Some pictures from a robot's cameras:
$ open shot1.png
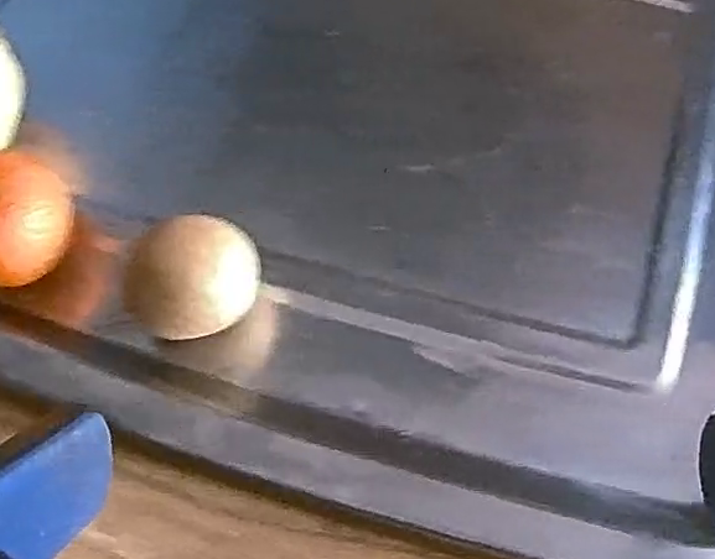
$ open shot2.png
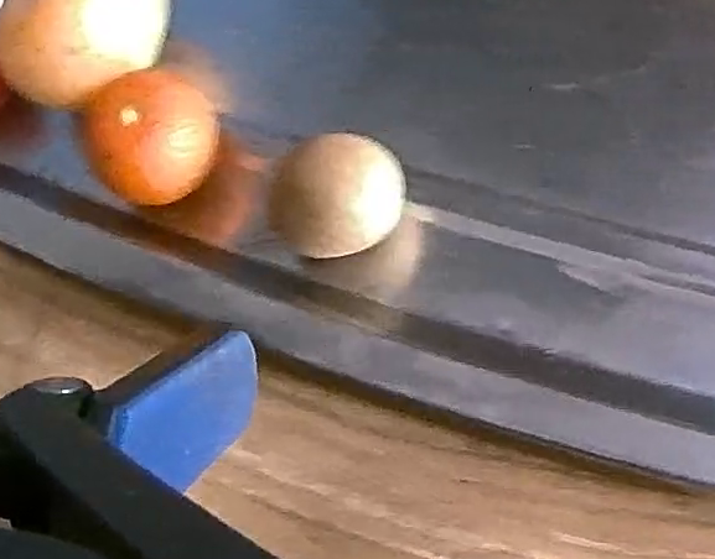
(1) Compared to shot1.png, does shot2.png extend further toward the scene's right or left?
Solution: left
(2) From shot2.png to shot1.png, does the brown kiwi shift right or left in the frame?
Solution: left
